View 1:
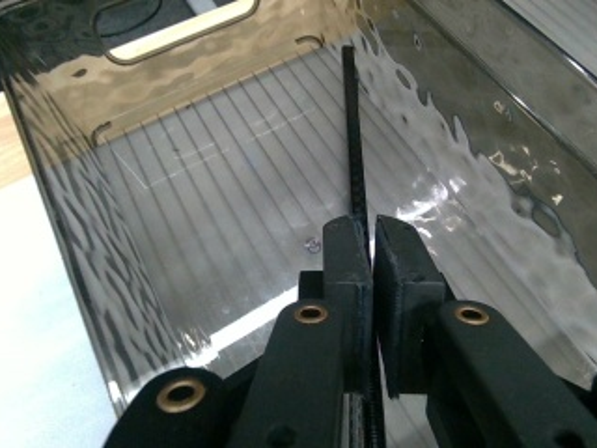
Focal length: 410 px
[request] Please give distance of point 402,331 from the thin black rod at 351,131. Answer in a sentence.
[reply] I get 16.0 centimeters.
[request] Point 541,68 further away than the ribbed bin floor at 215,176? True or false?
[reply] False.
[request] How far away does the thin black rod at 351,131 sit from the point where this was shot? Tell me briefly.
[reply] Looks like 22.1 centimeters.
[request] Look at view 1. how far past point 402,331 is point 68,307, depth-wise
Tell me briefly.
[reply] Something like 11.8 centimeters.
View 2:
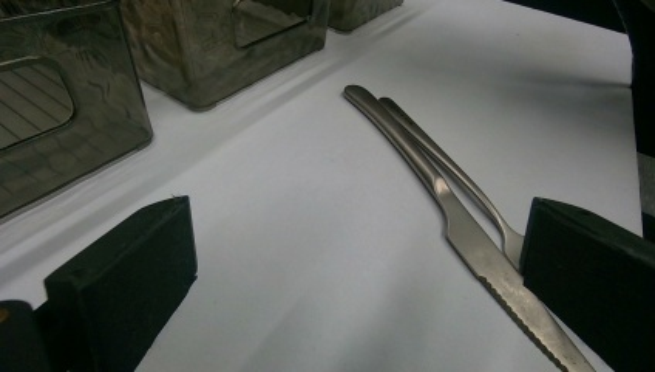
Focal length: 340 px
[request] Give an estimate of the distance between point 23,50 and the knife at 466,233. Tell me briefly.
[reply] Around 20.6 centimeters, point to point.
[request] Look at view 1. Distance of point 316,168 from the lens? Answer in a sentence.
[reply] The camera is 21.5 centimeters from point 316,168.
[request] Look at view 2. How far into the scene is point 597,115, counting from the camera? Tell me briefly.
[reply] 28.3 centimeters.
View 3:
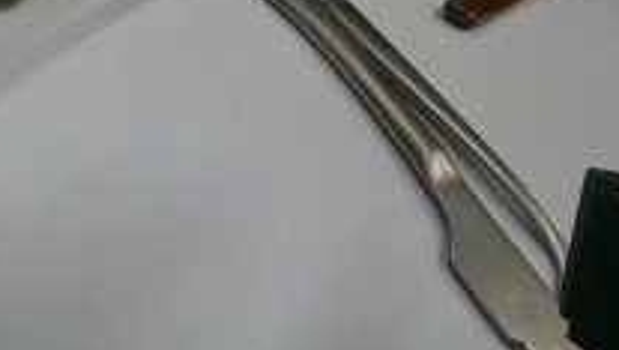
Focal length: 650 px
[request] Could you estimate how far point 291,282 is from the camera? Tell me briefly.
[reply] 17.0 centimeters from the camera.
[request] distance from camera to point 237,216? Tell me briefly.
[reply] Roughly 18.0 centimeters from the viewpoint.
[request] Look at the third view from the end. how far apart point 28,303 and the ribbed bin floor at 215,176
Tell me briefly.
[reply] Just about 10.5 centimeters.
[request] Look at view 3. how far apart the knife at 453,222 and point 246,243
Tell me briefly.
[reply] ~6.0 centimeters
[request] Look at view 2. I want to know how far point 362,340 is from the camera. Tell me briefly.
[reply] Estimated at 13.4 centimeters.
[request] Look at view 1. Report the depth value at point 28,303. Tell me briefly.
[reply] Estimated at 19.8 centimeters.
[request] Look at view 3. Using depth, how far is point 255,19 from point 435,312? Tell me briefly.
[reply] Approximately 12.8 centimeters.
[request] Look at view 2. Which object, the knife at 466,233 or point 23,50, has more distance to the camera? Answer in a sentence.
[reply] The farther one is the knife at 466,233.
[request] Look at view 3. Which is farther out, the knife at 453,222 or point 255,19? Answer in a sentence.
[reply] Point 255,19 is more distant.
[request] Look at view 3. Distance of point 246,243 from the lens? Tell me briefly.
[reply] Looks like 17.5 centimeters.
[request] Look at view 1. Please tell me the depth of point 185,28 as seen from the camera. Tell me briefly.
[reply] About 21.9 centimeters.
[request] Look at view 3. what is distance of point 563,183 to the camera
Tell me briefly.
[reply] About 22.5 centimeters.
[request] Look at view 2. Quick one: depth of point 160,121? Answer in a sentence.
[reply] That's 20.8 centimeters.
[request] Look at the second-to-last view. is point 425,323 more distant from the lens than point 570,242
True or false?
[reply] True.
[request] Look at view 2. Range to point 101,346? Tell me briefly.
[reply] 5.9 centimeters.
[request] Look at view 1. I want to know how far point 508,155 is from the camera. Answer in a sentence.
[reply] It's about 15.3 centimeters away.
